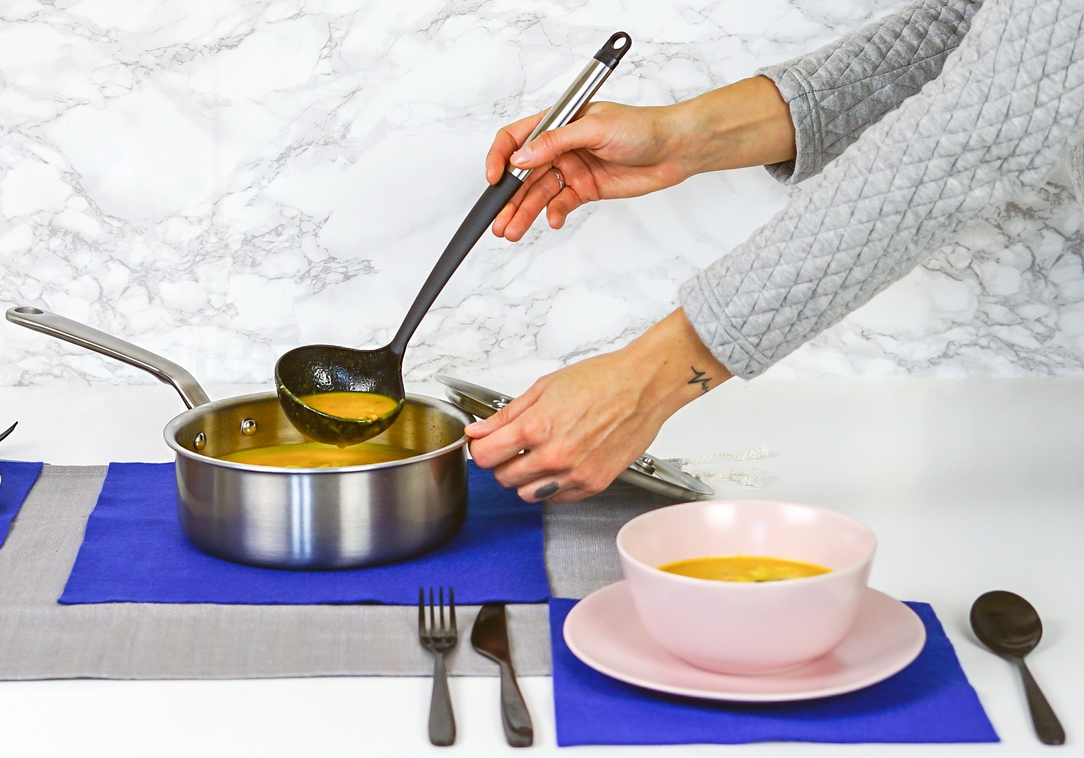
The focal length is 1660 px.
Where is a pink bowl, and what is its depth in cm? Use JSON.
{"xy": [742, 604], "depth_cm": 84.1}
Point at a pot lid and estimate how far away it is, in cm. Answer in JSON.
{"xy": [635, 474], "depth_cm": 109.6}
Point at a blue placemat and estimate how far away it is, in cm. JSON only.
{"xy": [190, 575], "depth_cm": 103.4}
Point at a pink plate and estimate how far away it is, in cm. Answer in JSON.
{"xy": [666, 673], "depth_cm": 88.1}
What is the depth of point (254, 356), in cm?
156.2
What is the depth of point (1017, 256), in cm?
155.8
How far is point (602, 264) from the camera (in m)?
1.55
